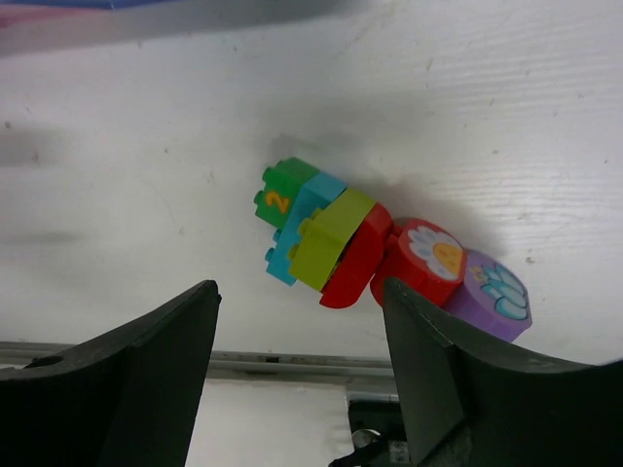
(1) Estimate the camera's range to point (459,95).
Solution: approximately 20.4cm
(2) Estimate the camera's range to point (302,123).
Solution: approximately 22.8cm
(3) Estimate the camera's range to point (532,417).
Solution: approximately 5.2cm
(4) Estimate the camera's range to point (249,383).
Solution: approximately 34.4cm
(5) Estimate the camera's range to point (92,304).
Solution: approximately 34.1cm
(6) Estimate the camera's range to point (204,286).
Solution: approximately 13.3cm
